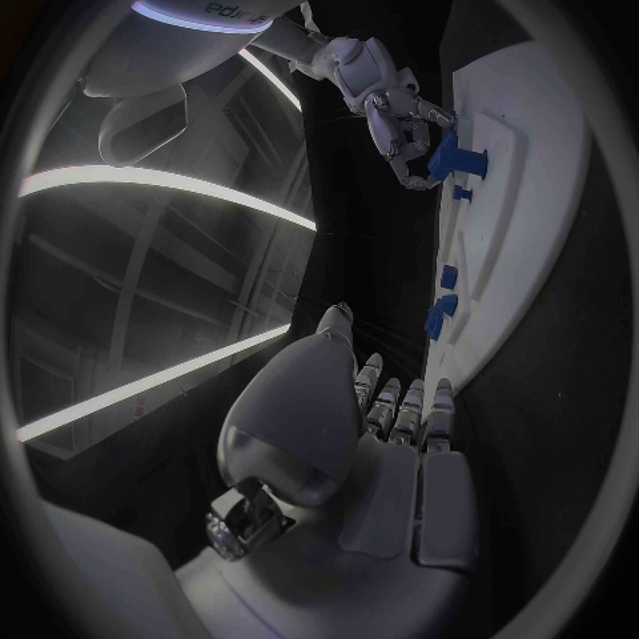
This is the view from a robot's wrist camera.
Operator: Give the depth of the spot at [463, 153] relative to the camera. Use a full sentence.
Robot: Looking through the camera, the spot at [463, 153] is about 8.6 cm away.
